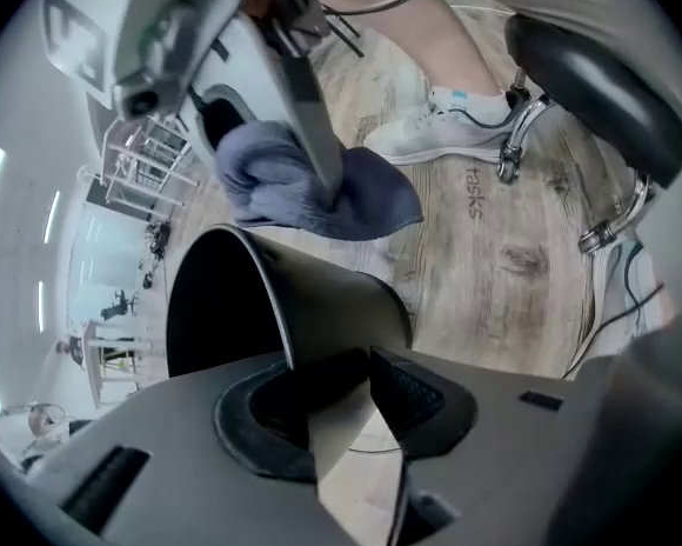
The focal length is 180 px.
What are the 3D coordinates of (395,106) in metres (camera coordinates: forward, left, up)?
(0.339, -0.142, 0.430)

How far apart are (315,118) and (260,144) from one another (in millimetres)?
30

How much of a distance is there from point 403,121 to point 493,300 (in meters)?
0.336

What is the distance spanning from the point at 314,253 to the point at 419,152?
294 mm

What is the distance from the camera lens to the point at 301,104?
5.4 centimetres

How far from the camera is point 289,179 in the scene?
0.195ft

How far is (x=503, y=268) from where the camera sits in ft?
0.689

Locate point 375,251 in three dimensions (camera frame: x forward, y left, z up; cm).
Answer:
(31.6, -6.3, 3.9)

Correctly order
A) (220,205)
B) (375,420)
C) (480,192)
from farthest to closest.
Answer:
(220,205), (375,420), (480,192)

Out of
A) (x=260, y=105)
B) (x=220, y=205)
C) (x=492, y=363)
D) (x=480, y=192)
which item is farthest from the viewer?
(x=220, y=205)

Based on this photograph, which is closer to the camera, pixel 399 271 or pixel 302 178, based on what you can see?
pixel 302 178

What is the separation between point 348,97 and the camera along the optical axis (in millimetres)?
426

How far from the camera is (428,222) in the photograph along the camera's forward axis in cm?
27.6

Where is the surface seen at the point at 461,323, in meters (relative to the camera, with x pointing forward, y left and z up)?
(0.232, -0.179, -0.077)

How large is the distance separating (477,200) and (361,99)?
0.468m

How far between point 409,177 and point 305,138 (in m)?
0.312

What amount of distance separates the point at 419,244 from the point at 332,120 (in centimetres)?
47.5

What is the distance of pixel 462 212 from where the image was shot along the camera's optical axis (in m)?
0.249

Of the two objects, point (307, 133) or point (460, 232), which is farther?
point (460, 232)

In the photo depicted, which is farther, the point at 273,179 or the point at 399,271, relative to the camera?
the point at 399,271

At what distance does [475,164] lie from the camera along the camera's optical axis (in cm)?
24.1

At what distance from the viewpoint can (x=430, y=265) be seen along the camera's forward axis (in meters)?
0.266

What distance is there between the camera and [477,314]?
0.729 ft
